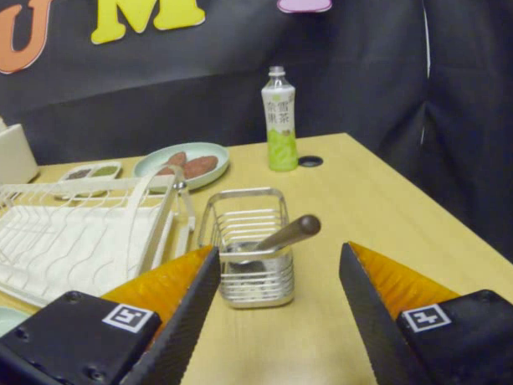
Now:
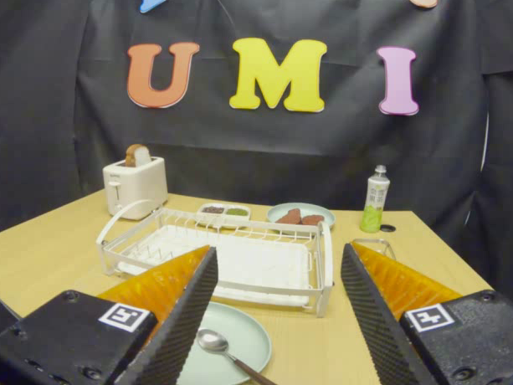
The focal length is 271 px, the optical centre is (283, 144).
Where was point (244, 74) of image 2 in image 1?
[104, 3]
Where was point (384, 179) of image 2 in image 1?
[285, 85]
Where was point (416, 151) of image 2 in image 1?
[338, 57]
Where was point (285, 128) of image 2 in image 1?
[162, 52]
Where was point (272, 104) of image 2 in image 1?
[140, 27]
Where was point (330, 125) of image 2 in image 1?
[216, 38]
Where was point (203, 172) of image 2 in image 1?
[77, 130]
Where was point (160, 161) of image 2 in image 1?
[15, 128]
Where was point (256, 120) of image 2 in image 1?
[126, 51]
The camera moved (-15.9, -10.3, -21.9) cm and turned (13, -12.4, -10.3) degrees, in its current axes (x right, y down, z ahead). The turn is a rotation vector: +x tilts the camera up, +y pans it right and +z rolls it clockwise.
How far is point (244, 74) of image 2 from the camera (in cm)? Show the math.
In image 1: (104, 3)
Lens distortion: too large to triangulate
Estimated depth ~ 95.1 cm
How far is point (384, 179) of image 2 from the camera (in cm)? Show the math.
In image 1: (285, 85)
Lens distortion: too large to triangulate
Estimated depth ~ 68.4 cm
